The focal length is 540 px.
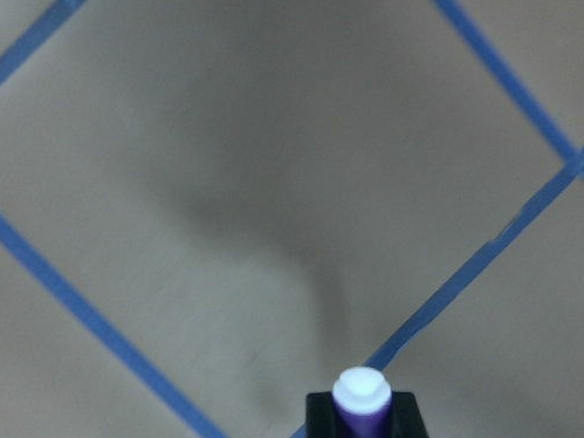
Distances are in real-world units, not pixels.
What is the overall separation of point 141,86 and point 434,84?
0.152 m

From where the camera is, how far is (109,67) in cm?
27.8

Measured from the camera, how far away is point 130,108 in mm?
280

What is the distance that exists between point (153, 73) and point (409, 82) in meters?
0.132

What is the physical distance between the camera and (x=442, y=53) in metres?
0.287

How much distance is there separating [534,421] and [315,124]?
0.207m

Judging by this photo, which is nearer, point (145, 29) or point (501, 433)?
point (145, 29)

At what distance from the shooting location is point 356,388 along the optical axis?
0.150 meters

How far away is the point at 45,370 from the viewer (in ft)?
0.933

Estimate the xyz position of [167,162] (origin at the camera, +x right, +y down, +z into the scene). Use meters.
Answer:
(-0.063, -0.029, 0.282)

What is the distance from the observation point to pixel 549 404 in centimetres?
29.9

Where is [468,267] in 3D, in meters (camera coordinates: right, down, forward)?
(0.097, 0.027, 0.293)

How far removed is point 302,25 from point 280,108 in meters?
0.044

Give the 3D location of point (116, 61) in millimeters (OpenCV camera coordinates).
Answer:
(-88, -79, 278)

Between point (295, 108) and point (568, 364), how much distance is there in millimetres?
209

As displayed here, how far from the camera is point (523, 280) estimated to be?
29.5 centimetres

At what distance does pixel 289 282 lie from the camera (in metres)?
0.289

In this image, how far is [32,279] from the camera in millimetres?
282

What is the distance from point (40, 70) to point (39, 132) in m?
0.031
